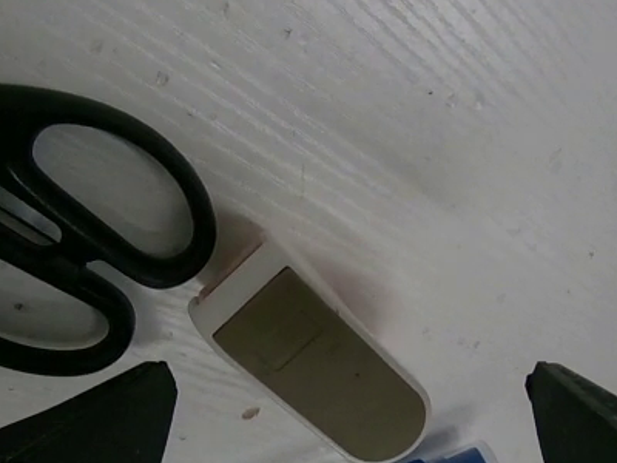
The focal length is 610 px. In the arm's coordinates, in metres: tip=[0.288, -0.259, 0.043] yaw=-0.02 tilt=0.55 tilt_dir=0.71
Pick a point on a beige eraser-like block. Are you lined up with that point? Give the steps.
Beige eraser-like block: at (316, 366)
Going straight down, the gripper lands at: (350, 373)
Gap right in the image ~ -0.009 m
Gap up in the image ~ 0.007 m
Image right, in the arm's axes = (cos(yaw), sin(yaw)) = (cos(-0.02), sin(-0.02)) = (1.000, -0.020)
Image up, in the arm's axes = (-sin(yaw), cos(yaw)) = (0.020, 1.000)
Move = gap right * image right + gap up * image up = -0.009 * (1.000, -0.020) + 0.007 * (0.020, 1.000) = (-0.009, 0.007) m
Goal = tip + move = (0.288, -0.259) + (-0.009, 0.007) = (0.279, -0.252) m
Distance to move = sqrt((-0.009)**2 + 0.007**2) = 0.011 m
Lined up (within 0.02 m)? 0.011 < 0.02, so yes
